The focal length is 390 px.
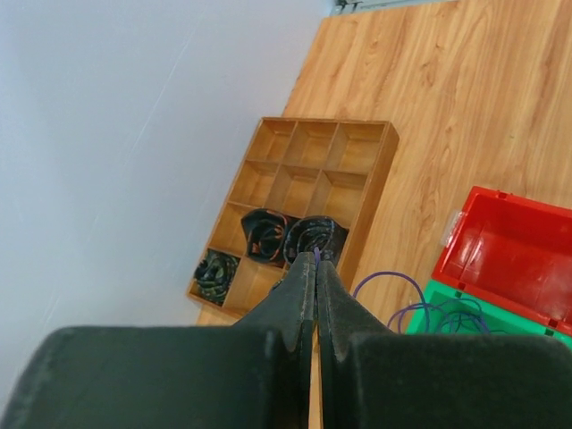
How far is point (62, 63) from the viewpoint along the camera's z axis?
46.9 cm

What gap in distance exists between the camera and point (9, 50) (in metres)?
0.431

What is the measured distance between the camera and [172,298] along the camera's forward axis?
642mm

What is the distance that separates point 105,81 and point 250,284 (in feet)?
1.133

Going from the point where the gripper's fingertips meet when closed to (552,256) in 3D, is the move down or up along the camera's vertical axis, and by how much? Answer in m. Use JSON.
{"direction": "down", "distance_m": 0.028}

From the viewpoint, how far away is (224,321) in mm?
648

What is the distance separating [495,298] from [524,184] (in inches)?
7.25

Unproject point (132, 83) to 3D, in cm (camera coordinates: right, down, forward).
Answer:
(-20.5, -17.6, 53.6)

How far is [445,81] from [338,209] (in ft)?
0.869

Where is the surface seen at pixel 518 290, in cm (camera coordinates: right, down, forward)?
(27.2, 8.9, 42.7)

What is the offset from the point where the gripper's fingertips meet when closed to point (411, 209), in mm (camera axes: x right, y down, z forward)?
(169, -27, 394)

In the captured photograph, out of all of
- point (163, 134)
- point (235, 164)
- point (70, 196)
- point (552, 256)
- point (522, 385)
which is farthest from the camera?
point (235, 164)

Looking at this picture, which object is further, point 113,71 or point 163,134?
point 163,134

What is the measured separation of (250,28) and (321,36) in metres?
0.188

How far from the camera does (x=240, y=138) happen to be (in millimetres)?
702

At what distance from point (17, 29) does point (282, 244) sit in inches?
15.38

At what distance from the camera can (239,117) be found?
27.21 inches

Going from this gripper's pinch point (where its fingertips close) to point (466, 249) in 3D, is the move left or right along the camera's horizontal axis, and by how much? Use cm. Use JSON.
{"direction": "right", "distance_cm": 20.8}

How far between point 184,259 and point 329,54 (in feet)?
1.577

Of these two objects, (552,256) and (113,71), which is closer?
(552,256)

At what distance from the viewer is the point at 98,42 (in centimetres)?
49.6

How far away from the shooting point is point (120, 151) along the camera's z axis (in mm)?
538

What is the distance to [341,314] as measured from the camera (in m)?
0.089

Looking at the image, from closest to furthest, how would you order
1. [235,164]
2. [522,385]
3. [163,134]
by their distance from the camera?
[522,385]
[163,134]
[235,164]

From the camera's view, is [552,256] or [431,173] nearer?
[552,256]

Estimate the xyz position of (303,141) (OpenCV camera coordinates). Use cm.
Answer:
(3.1, -12.7, 67.4)

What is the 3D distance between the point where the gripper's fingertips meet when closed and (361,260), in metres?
0.421
